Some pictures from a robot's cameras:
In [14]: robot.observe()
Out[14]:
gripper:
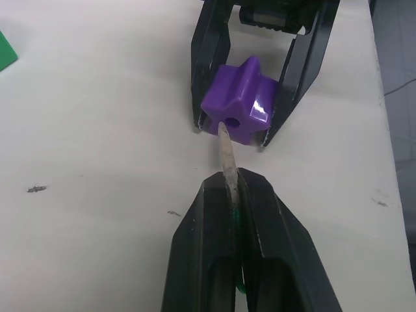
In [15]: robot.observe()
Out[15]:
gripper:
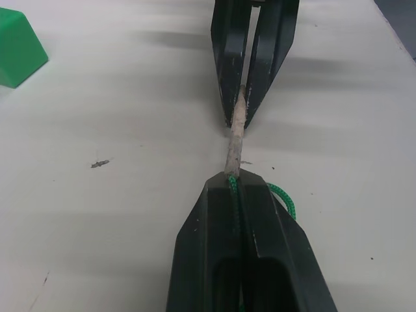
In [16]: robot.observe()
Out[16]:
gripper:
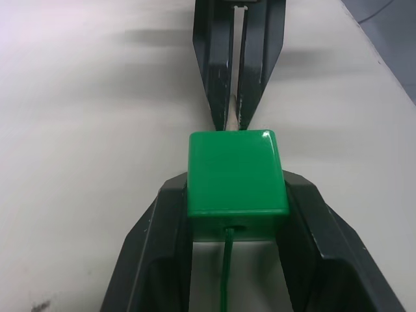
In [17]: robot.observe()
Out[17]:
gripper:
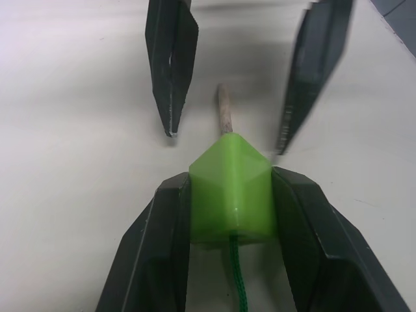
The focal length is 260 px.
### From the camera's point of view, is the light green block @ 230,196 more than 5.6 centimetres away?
yep

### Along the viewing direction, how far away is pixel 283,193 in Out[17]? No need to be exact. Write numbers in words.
eight centimetres

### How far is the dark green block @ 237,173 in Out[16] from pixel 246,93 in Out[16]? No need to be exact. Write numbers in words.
four centimetres

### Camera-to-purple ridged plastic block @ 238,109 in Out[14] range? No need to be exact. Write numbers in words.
twelve centimetres

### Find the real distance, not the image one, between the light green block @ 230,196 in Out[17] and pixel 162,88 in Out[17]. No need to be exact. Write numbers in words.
five centimetres

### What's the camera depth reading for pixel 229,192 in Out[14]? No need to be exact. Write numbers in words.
eight centimetres

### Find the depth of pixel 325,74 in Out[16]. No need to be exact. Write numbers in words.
thirteen centimetres

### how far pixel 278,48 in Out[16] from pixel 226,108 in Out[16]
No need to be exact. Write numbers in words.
three centimetres

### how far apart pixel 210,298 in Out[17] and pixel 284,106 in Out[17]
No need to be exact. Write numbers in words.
seven centimetres

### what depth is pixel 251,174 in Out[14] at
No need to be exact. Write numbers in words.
eight centimetres

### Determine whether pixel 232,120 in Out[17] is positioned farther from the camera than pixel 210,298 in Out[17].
yep

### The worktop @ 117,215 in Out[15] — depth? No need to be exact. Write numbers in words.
ten centimetres

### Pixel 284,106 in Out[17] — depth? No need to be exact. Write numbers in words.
ten centimetres

